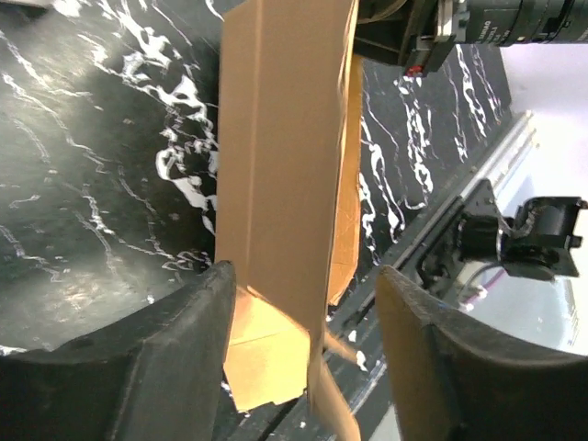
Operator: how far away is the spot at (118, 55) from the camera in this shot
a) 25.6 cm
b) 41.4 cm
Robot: a
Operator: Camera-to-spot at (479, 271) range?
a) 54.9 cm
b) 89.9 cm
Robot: a
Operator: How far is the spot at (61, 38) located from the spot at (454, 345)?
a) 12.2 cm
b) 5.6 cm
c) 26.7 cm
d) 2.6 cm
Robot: c
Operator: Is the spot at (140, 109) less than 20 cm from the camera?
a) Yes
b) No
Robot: b
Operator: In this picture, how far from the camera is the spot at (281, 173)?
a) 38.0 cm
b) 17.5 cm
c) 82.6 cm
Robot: b
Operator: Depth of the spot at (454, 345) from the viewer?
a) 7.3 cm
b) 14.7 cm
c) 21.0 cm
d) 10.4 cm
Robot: a
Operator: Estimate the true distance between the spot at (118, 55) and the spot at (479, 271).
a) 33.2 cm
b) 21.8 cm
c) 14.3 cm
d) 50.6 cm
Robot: d
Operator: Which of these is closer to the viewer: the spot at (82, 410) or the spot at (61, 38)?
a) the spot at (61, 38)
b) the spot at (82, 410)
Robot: b
